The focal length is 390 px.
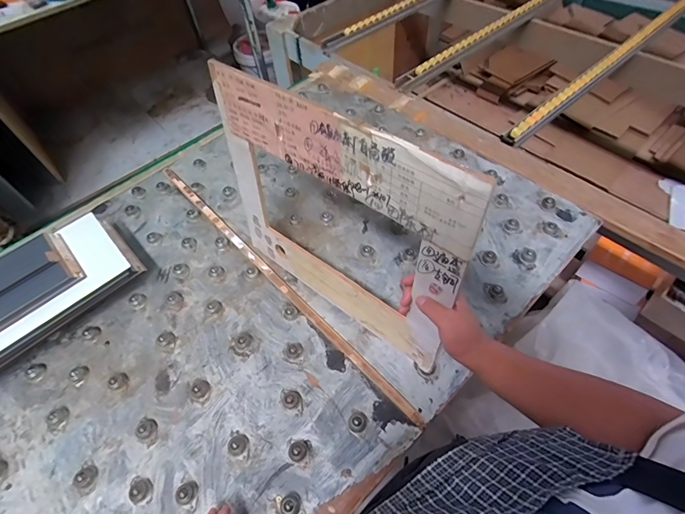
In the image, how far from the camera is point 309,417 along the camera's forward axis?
2.031 ft

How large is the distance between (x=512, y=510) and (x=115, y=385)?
2.128ft

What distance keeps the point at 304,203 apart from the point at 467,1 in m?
1.150

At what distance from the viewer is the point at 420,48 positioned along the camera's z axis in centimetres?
195.8

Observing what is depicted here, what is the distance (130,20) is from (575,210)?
2575 mm

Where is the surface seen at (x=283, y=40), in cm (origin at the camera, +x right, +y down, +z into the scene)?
(-21.6, -78.8, 140.5)

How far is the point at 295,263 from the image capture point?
727mm

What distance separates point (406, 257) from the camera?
773 mm

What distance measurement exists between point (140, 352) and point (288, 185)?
468mm

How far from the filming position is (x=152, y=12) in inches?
89.90

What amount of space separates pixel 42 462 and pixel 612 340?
119.7 centimetres

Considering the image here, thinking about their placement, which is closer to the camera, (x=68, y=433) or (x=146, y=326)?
(x=68, y=433)

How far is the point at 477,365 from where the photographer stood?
494 millimetres

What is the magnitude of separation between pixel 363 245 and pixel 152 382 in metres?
0.462

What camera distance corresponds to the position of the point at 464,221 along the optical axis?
0.396 meters

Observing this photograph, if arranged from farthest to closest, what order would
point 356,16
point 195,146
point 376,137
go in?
point 356,16 > point 195,146 > point 376,137

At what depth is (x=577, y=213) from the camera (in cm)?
81.6

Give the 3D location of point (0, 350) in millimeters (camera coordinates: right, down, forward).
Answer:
(-623, 171, 705)

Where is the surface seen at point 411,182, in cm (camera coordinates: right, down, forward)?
(7.4, -7.9, 41.4)

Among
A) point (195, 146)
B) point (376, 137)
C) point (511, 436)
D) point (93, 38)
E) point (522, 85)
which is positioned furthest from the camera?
point (93, 38)

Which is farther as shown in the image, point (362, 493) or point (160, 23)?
point (160, 23)

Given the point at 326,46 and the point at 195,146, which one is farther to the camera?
the point at 326,46

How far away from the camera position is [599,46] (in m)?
1.287
